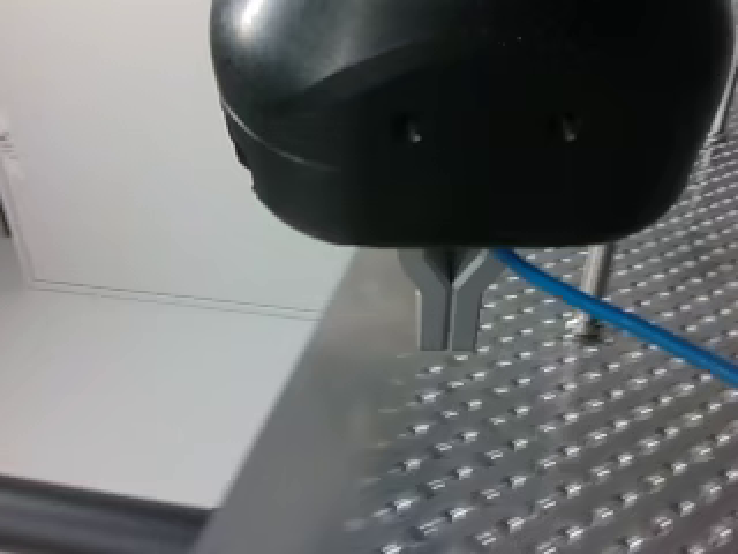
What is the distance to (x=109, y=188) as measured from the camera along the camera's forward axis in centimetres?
149.7

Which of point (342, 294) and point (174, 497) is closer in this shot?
point (342, 294)

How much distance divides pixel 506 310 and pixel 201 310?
1.309 metres

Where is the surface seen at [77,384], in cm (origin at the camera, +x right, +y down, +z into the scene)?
(-56.0, 20.7, 136.8)

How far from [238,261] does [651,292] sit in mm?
1228

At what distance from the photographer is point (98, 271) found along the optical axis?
5.292 ft

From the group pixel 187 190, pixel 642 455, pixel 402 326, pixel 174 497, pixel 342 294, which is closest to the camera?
pixel 642 455

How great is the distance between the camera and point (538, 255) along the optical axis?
41.0 cm

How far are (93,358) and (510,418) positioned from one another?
51.57 inches

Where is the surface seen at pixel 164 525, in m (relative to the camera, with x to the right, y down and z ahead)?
(-0.079, 0.096, 0.273)

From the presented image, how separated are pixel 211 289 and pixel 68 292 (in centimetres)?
35.6

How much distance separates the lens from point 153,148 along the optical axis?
142.8 cm

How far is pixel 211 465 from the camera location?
1184mm

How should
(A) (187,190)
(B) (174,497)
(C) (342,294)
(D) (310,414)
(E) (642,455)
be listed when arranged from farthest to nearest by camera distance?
(A) (187,190), (B) (174,497), (C) (342,294), (D) (310,414), (E) (642,455)

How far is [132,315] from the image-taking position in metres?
1.570

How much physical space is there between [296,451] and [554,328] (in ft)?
0.482

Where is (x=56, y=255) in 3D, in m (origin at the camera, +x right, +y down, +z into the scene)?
(-0.703, -0.049, 1.615)

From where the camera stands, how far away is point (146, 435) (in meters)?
1.249

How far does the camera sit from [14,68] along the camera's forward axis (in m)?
1.407

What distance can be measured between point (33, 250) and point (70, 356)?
1.053 feet

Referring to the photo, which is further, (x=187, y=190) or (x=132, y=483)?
(x=187, y=190)

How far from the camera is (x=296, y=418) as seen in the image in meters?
0.289
